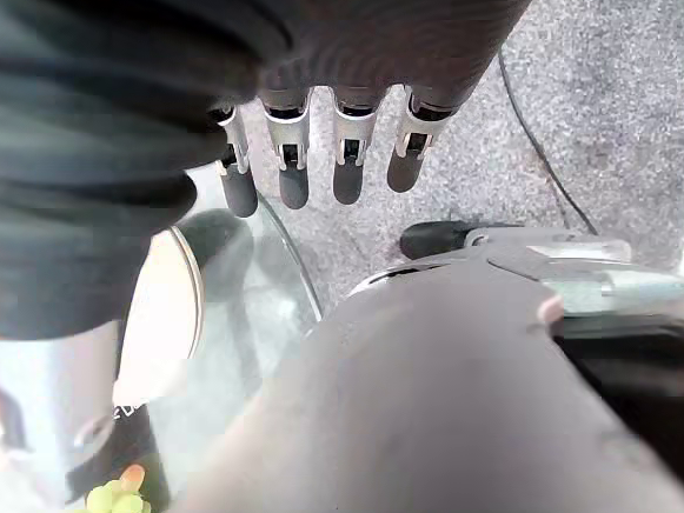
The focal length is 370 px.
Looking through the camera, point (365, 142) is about 6.3 in away.
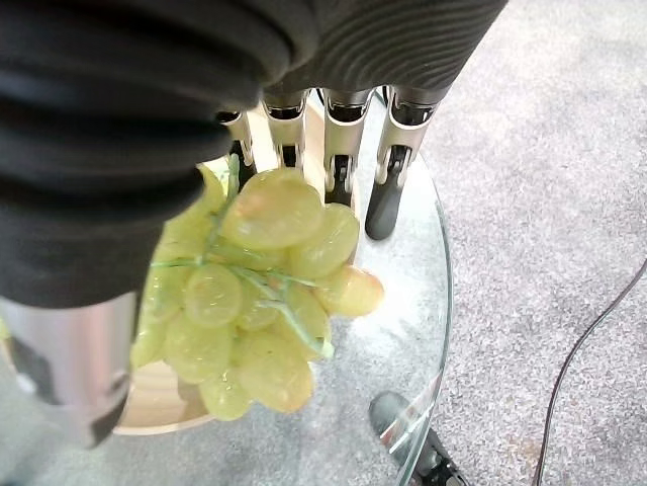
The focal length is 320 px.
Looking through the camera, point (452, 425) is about 21.7 in away.
